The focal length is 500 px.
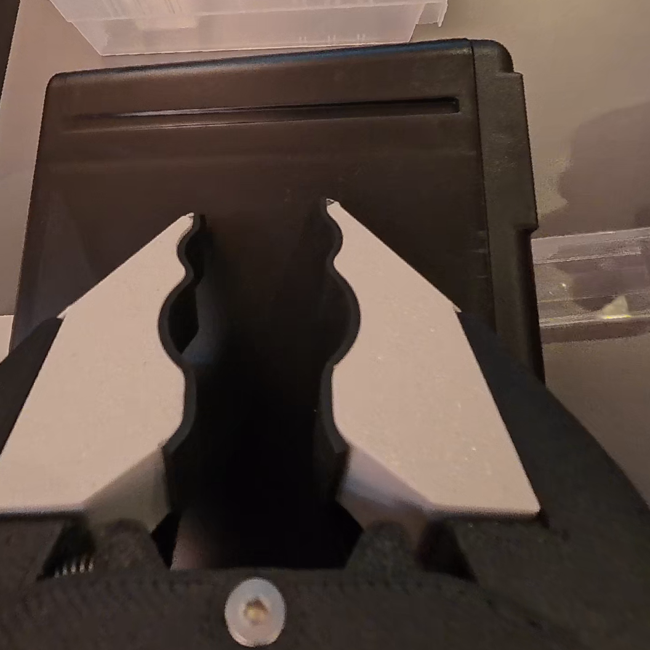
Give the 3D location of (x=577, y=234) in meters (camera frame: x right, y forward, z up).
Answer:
(0.174, 0.371, 0.067)

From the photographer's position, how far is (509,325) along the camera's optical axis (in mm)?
149

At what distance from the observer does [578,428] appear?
3.17 inches

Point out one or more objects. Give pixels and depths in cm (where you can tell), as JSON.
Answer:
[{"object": "large clear drawer", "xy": [244, 8]}, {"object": "black cabinet", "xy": [276, 136], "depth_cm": 15.5}]

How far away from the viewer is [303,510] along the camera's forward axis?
14.2cm

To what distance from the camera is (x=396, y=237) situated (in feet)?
0.496

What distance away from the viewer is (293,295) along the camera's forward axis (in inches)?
5.85

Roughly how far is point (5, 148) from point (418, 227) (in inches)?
15.62

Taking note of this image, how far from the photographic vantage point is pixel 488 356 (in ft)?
0.296

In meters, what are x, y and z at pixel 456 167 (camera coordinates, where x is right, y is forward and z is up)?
(0.039, 0.153, 0.049)

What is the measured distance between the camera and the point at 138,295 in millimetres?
95

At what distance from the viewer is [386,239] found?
15.1cm
